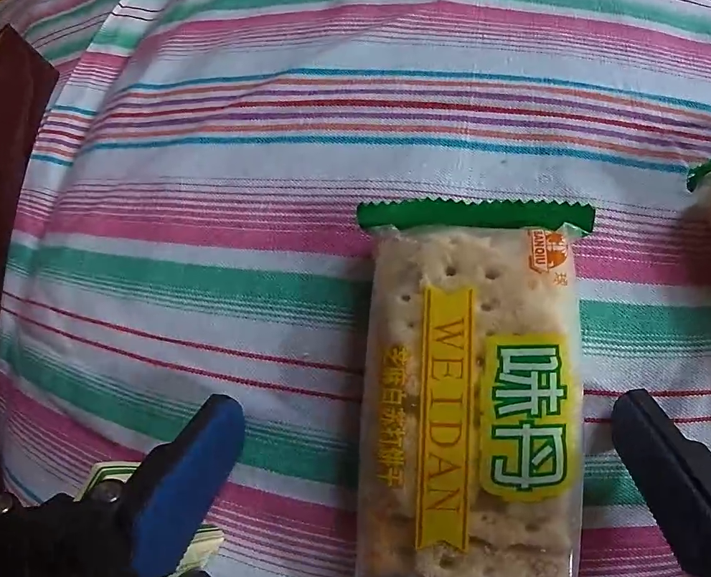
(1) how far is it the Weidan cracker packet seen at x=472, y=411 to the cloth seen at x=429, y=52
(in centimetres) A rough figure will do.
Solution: 12 centimetres.
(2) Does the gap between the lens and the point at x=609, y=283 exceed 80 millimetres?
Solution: Yes.
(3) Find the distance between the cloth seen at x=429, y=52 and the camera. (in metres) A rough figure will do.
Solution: 0.14 metres.
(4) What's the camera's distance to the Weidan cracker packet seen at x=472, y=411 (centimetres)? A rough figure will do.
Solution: 9 centimetres.
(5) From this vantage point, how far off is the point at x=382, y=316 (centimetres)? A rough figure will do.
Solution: 11 centimetres.
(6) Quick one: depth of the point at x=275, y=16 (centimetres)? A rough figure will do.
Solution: 17 centimetres.
